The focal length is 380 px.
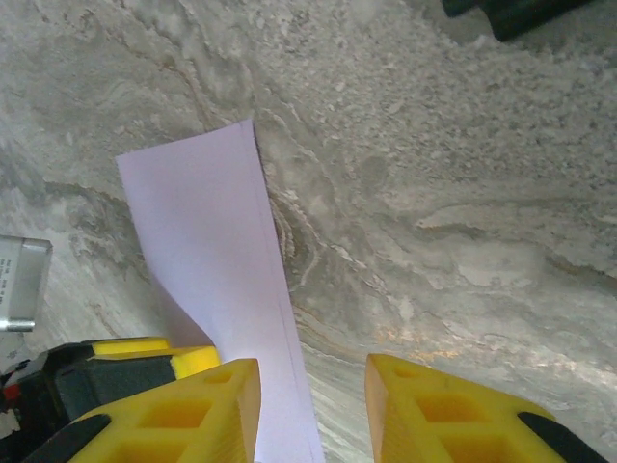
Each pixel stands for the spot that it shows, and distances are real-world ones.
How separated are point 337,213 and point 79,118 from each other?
0.226 metres

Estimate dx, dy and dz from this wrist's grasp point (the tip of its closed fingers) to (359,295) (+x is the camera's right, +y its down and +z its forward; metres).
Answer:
(0.019, -0.010, 0.058)

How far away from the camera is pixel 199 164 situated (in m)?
0.195

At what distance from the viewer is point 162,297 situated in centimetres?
25.6

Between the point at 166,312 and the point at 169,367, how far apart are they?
0.284 feet

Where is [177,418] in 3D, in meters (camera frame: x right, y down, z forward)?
(-0.026, 0.036, 0.072)

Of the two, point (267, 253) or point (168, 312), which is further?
point (168, 312)

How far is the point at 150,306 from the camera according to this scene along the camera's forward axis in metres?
0.270

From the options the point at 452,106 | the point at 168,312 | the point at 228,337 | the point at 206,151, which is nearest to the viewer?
the point at 452,106

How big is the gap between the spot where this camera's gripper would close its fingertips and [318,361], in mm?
86

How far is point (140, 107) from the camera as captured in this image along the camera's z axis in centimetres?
21.5

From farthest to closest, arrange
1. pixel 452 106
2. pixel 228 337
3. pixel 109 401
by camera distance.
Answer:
pixel 228 337
pixel 109 401
pixel 452 106

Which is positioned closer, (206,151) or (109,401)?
(109,401)

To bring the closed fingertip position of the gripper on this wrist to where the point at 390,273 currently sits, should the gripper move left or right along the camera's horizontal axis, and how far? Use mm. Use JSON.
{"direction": "right", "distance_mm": 29}

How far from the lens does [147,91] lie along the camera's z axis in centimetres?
20.7

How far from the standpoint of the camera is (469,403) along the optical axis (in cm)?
6.9

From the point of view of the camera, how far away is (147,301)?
0.273m

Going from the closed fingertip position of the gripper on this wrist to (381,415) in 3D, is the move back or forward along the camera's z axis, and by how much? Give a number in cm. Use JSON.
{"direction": "back", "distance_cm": 1.8}

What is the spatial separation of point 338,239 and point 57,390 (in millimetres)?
138

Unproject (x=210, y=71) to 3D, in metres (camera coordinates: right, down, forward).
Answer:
(-0.046, -0.074, 0.172)

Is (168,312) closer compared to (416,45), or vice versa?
(416,45)

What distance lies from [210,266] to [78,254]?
197mm

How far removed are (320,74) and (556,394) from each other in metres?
0.131

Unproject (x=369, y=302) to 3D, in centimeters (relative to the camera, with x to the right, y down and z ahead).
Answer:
(2.4, 2.8, 14.9)

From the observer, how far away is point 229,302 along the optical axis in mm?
208

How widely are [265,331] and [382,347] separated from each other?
0.068 metres

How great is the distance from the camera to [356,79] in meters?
0.129
